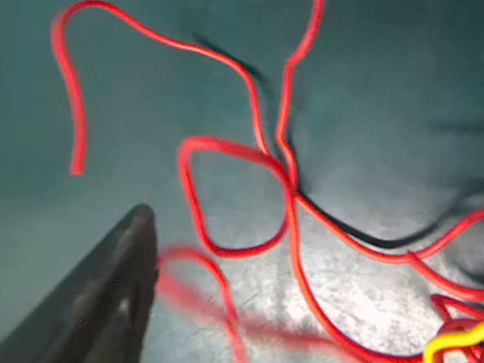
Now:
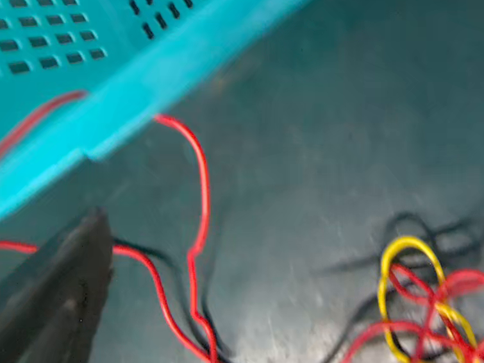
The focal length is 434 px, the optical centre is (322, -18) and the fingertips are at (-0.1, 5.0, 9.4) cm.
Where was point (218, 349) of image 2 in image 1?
[298, 180]
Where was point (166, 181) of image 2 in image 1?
out of view
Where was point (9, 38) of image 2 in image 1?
out of view
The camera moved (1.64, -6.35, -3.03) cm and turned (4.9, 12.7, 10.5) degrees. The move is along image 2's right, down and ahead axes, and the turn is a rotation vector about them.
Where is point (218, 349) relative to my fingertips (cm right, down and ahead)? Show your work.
Same point in image 1: (298, 180)
Lens distortion: small, but non-square pixels can throw off triangulation
Depth ≈ 21.2 cm
Right of the camera ≈ -5.2 cm
Down from the camera ≈ 16.9 cm
Offset = (right, down, depth) - fingertips = (-5.2, 16.9, 21.2) - (-0.1, 5.0, 9.4) = (-5.1, 11.9, 11.8) cm
Would the fingertips close on that exact spot? no
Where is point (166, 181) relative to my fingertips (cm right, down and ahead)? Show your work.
Same point in image 1: out of view, so can't triangulate
Depth ≈ 22.7 cm
Right of the camera ≈ -8.2 cm
Down from the camera ≈ 9.8 cm
Offset = (right, down, depth) - fingertips = (-8.2, 9.8, 22.7) - (-0.1, 5.0, 9.4) = (-8.1, 4.8, 13.3) cm
Would the fingertips close on that exact spot? no
